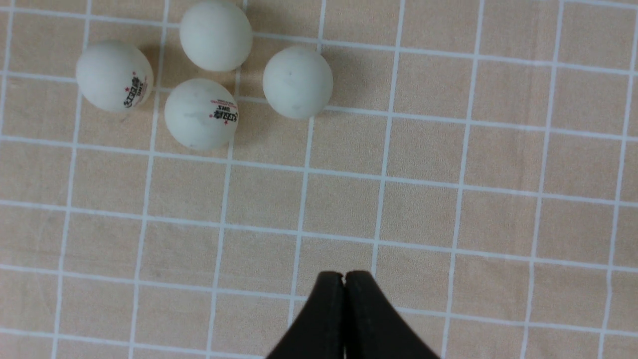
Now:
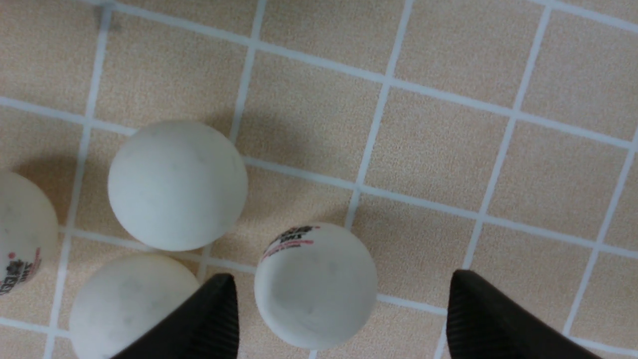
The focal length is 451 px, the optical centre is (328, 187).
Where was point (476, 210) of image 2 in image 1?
[394, 45]
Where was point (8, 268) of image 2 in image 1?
[132, 80]
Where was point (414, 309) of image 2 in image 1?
[367, 113]
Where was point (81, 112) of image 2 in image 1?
[161, 20]
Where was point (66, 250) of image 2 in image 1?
[157, 100]
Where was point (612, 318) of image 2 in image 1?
[499, 104]
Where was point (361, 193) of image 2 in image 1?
[322, 45]
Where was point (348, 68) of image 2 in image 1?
out of view
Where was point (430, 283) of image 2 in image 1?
[374, 95]
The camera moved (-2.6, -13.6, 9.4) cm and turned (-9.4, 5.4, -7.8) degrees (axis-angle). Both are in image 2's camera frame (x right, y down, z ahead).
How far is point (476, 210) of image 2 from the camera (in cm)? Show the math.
In image 1: (394, 45)
Lens distortion: small
Corrected for the turn = (394, 45) rotated by (9.4, -5.4, 7.8) degrees = (379, -31)
Disparity in y = -31 − 210 = -241 px
Pixels from centre = -31 − 187 = -218 px
Depth = (focal length × move down − pixels from centre × move ahead) ÷ disparity = (451 × (-13.6) − (-218) × 9.4) ÷ (-241) = (-6133.6 − (-2049.2)) ÷ (-241) = -4084.4 ÷ (-241) = 16.9 cm
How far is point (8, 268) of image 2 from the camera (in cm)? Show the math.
In image 1: (132, 80)
Lens distortion: small
Corrected for the turn = (132, 80) rotated by (9.4, -5.4, 7.8) degrees = (89, -42)
Disparity in y = -42 − 268 = -310 px
Pixels from centre = -42 − 187 = -229 px
Depth = (focal length × move down − pixels from centre × move ahead) ÷ disparity = (451 × (-13.6) − (-229) × 9.4) ÷ (-310) = (-6133.6 − (-2152.6)) ÷ (-310) = -3981 ÷ (-310) = 12.8 cm
